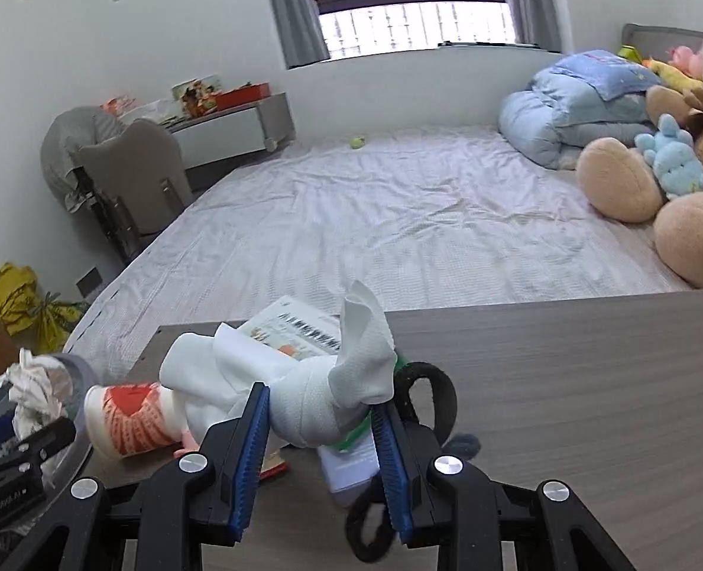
Question: Which is at less depth: pixel 312,333 or pixel 504,204?
Answer: pixel 312,333

Question: Determine whether pixel 438,341 or pixel 527,430 is closer to the camera.
Answer: pixel 527,430

Question: please estimate depth for pixel 427,298
In m, please. Round it.
Answer: 0.55 m

Question: Is pixel 201,64 in excess of 2.6 m from the lens? Reply YES or NO.
Answer: NO

